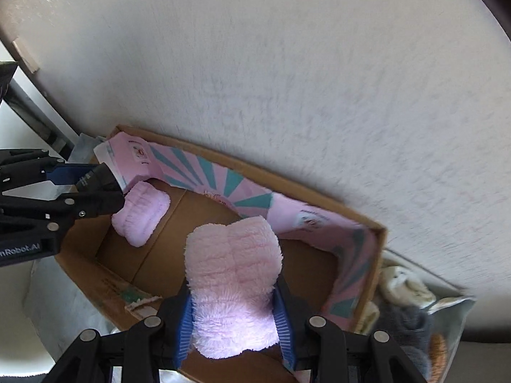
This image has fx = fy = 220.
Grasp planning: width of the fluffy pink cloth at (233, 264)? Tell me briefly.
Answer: Best guess: 1.6 in.
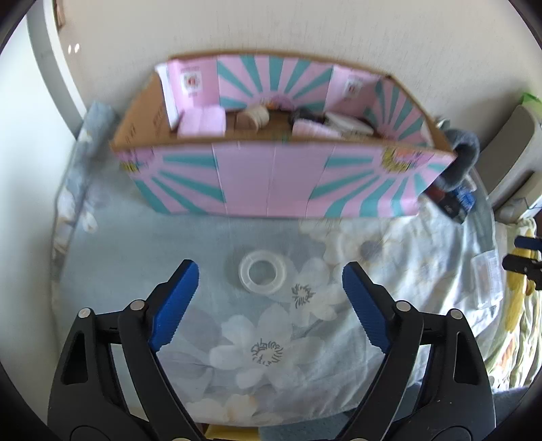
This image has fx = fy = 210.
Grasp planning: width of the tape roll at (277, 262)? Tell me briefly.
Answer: Best guess: 1.8 in.
